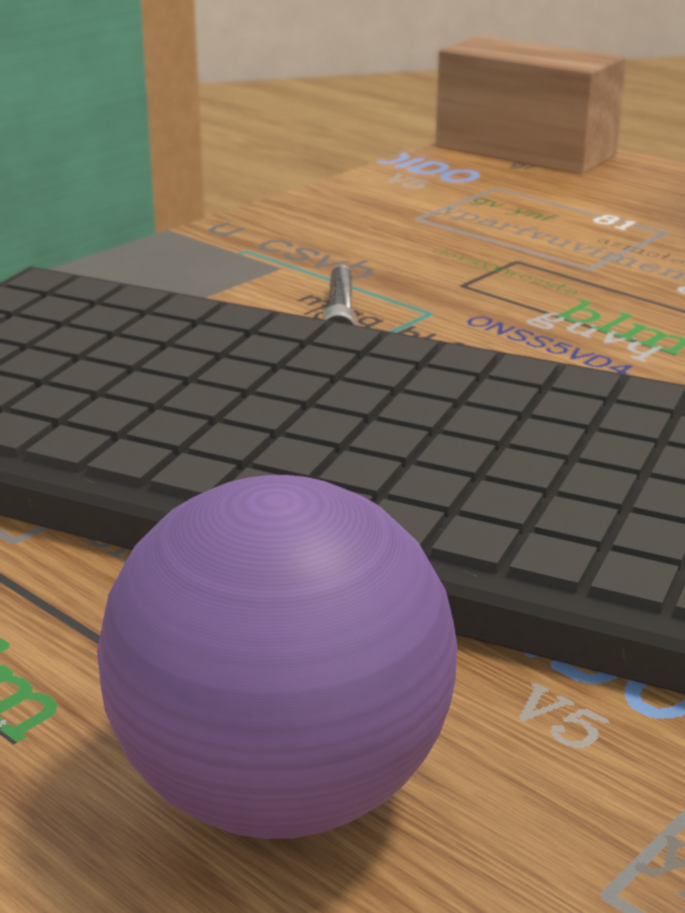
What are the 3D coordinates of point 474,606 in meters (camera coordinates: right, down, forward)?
(0.030, 0.034, 0.317)

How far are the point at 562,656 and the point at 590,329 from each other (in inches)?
7.63

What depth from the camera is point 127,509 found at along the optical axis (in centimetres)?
34.9

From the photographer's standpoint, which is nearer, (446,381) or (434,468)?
(434,468)

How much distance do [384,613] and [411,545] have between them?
21 mm

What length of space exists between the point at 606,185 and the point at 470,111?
7.7 cm

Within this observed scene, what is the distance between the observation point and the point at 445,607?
25.4cm

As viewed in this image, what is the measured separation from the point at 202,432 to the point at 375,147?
2.79 meters

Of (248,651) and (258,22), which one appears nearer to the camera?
(248,651)

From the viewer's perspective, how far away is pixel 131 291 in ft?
1.53

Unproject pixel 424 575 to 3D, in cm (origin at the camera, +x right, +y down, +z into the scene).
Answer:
(1.5, 2.1, 25.0)

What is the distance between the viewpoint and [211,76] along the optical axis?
359.3 cm

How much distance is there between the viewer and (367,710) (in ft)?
0.77

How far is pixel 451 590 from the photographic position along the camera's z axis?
1.044 ft

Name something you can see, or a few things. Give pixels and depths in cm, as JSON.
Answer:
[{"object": "ball", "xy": [276, 656], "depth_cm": 23.0}, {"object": "keyboard", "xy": [379, 419], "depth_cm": 38.6}]

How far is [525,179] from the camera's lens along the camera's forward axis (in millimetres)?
629

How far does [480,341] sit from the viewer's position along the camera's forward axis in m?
0.47

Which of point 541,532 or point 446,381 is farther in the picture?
point 446,381
